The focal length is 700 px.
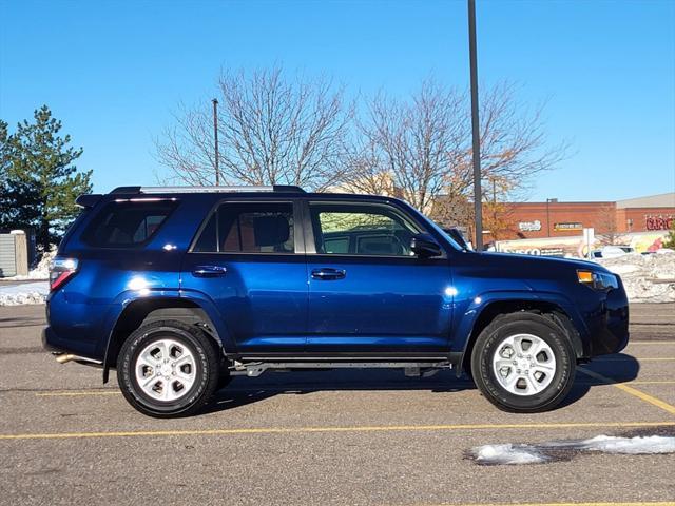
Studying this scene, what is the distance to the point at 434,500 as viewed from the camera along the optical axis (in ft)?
12.9

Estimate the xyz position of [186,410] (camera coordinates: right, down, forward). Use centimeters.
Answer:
(-127, 132, 587)

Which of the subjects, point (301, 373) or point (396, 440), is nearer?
point (396, 440)

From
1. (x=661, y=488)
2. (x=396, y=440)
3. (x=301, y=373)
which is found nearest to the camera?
(x=661, y=488)

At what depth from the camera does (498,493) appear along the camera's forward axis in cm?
402

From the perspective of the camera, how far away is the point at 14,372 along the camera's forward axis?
8250 mm

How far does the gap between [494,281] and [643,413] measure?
163 cm

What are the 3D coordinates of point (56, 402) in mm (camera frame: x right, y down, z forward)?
(-2660, 1413, 6613)

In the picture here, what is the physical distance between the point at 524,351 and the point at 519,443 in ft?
3.74

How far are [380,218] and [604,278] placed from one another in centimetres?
207

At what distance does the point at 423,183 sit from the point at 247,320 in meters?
17.2

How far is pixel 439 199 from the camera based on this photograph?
2317 cm

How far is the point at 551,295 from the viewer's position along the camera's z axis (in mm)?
5973

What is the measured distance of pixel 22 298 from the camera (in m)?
20.3

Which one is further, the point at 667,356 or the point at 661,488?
the point at 667,356

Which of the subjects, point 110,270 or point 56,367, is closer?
point 110,270

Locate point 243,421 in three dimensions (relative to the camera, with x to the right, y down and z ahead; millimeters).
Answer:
(-785, 1399, 5812)

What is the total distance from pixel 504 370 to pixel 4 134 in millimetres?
49060

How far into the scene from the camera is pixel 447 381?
24.2 ft

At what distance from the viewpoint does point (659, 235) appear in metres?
66.6

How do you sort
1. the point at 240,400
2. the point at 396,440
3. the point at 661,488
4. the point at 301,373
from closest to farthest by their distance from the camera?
the point at 661,488, the point at 396,440, the point at 240,400, the point at 301,373

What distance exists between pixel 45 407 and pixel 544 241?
6667 cm

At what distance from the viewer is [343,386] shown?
723 centimetres
